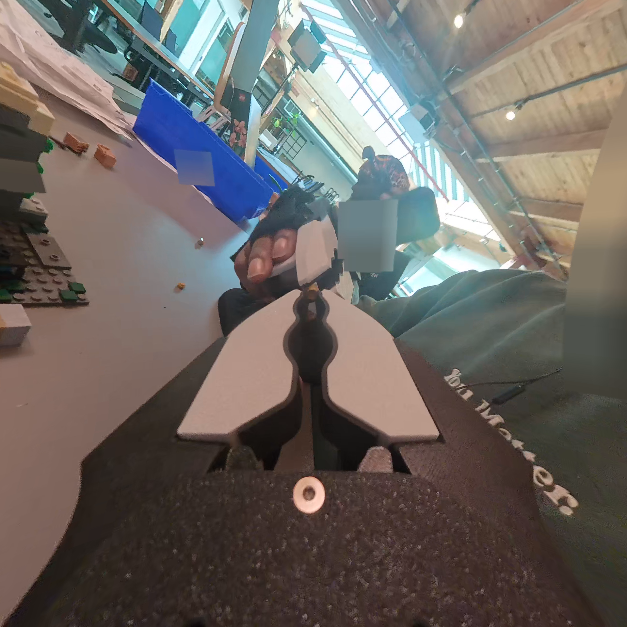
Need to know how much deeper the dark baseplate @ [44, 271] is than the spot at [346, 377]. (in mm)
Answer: 105
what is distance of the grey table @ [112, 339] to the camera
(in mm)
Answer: 189
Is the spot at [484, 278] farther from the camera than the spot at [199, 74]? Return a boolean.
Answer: False
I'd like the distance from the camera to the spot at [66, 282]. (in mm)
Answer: 190
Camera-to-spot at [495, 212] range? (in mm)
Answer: 4774
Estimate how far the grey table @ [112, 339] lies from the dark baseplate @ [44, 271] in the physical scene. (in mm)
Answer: 65
